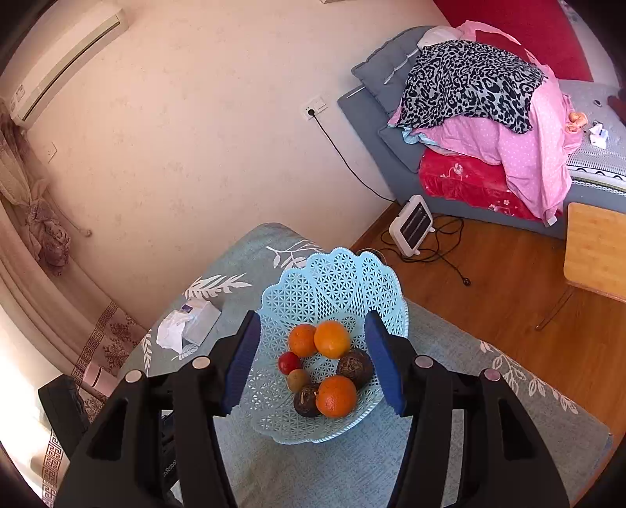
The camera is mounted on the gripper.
Between point (x=237, y=152) and point (x=370, y=431), which is at greater depth?
point (x=237, y=152)
Is point (x=268, y=193) less than 180 centimetres out from the lens?
Yes
depth of point (x=330, y=111)
Use cm. Leave out the unit.
125.9
How far into the scene is point (x=362, y=230), counting from the camera, in cm? Leave out the unit.
156.1
Distance, point (x=436, y=72) to point (x=370, y=431), in cm? Leave out the unit.
148.1
is point (x=361, y=379) closer than 30 centimetres to the camera
Yes
Camera-to-point (x=436, y=72) range, in cm? Leave out the unit.
87.1
how far apart point (x=362, y=230) and point (x=361, y=379)
Use cm. Leave out the unit.
142.5
